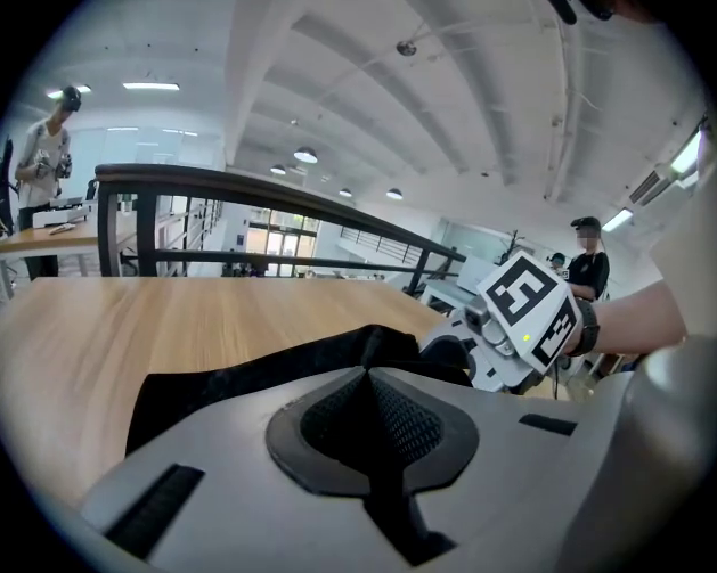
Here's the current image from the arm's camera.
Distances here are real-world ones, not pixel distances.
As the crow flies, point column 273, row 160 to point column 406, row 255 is 6.0 m.
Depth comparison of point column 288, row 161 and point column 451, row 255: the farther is point column 288, row 161.
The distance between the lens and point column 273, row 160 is 5.0 m.
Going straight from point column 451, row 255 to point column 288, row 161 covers 6.6 m.
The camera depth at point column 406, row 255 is 6.0 m.
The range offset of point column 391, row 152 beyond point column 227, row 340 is 4.1 m.
